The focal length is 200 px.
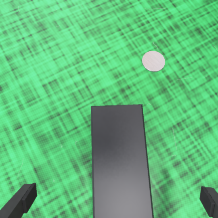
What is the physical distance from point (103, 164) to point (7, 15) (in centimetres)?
20.7

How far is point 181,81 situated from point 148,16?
9.1 centimetres

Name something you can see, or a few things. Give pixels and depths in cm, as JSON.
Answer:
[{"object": "coin", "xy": [153, 61], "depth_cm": 21.8}, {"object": "block", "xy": [120, 162], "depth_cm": 14.4}]

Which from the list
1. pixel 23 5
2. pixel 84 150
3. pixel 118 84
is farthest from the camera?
pixel 23 5

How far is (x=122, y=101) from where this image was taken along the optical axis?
20.5 cm

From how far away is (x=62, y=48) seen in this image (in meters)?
0.223

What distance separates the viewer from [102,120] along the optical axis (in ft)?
0.502

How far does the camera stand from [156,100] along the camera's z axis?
0.677ft

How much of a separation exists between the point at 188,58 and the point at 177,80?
32mm

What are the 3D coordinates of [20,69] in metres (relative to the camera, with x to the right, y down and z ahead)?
(-0.093, -0.041, 0.214)

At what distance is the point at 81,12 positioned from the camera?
0.783 ft

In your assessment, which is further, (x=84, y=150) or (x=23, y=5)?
(x=23, y=5)

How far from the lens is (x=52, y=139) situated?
0.193 m

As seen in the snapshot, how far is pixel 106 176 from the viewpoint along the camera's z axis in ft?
0.461

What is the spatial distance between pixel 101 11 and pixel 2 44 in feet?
0.387

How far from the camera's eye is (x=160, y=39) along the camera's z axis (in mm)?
230

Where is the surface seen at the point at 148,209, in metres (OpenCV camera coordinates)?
(0.027, 0.069, 0.134)
